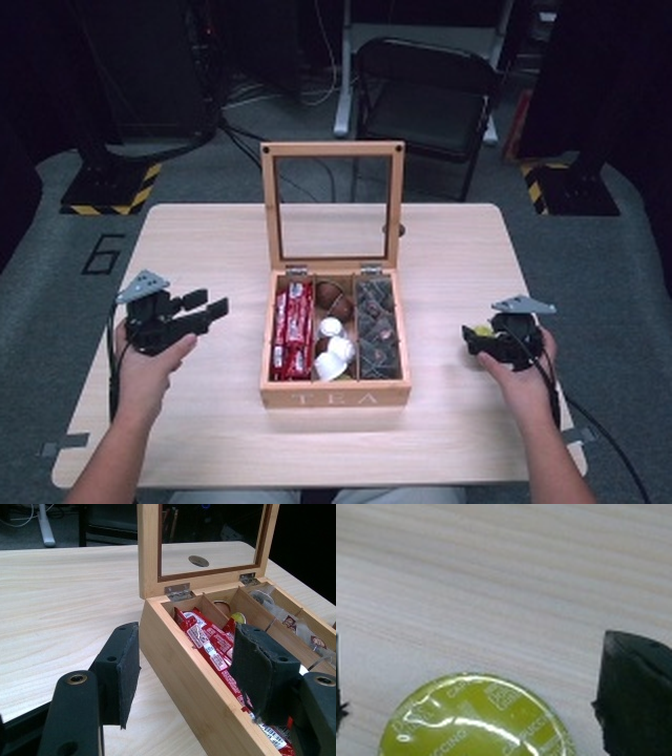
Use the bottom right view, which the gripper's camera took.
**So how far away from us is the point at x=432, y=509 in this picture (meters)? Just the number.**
0.214

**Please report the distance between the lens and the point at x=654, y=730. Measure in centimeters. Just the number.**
8.0

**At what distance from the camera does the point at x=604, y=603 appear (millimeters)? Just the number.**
200

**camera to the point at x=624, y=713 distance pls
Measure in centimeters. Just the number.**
8.7

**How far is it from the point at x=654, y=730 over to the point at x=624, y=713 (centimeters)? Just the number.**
0.8

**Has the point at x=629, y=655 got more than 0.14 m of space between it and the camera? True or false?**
False.

